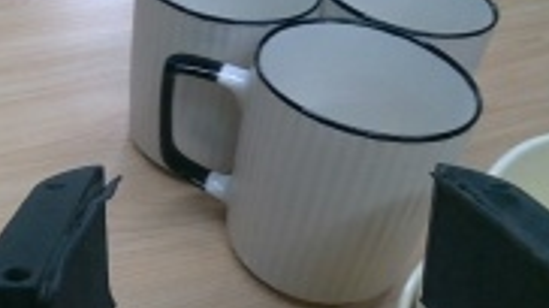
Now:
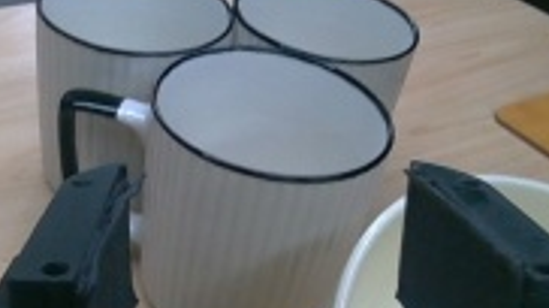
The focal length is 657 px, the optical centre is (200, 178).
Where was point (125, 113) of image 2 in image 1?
[226, 76]
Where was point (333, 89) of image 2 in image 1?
[422, 59]
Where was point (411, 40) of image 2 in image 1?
[492, 17]
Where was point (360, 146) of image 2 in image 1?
[451, 112]
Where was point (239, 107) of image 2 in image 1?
[328, 75]
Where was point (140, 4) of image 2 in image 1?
out of view
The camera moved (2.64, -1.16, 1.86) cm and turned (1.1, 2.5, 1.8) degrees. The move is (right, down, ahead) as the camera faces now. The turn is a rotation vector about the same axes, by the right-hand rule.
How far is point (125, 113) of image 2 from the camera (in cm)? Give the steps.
In image 1: (226, 76)
Lens distortion: small
Without the rotation = (226, 76) rotated by (-1.1, -2.5, -1.8) degrees = (194, 89)
Parallax in x = 194 − 125 = 69 px
Pixels from centre = 194 − 200 = -6 px
Depth = (focal length × move right − pixels from centre × move ahead) / parallax = (657 × 2.64 − (-6) × 1.86) / 69 = (1734.48 − (-11.16)) / 69 = 1745.64 / 69 = 25.3 cm
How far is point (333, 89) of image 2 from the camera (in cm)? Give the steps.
In image 1: (422, 59)
Lens distortion: small
Without the rotation = (422, 59) rotated by (-1.1, -2.5, -1.8) degrees = (386, 67)
Parallax in x = 386 − 333 = 53 px
Pixels from centre = 386 − 200 = 186 px
Depth = (focal length × move right − pixels from centre × move ahead) / parallax = (657 × 2.64 − 186 × 1.86) / 53 = (1734.48 − 345.96) / 53 = 1388.52 / 53 = 26.2 cm
